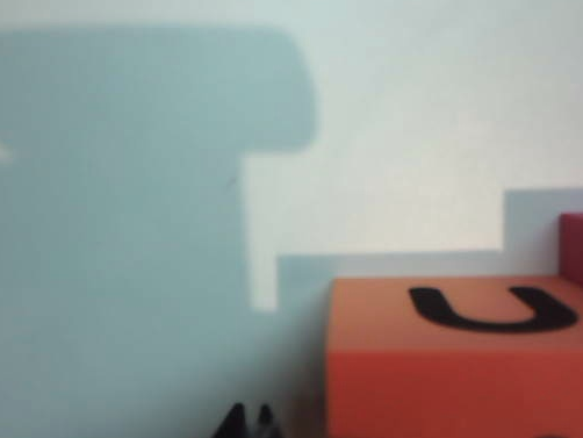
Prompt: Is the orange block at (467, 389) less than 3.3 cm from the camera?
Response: Nope.

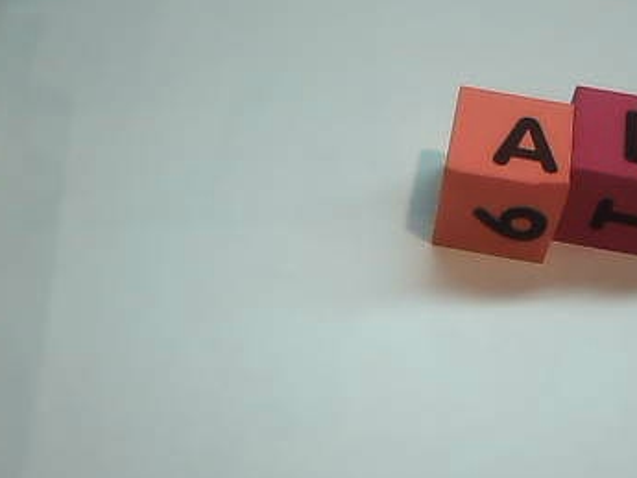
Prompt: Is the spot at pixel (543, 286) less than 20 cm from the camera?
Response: Nope.

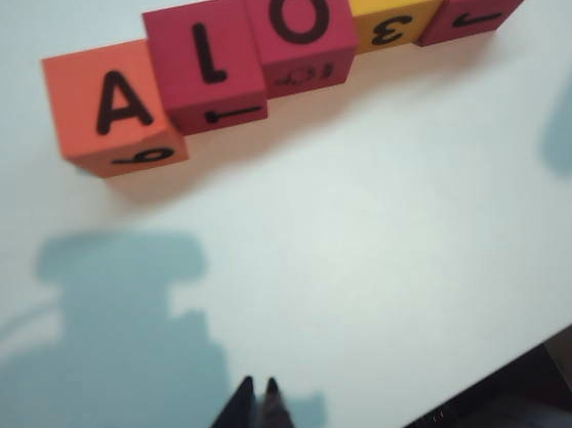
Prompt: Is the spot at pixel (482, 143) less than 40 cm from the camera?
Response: Yep.

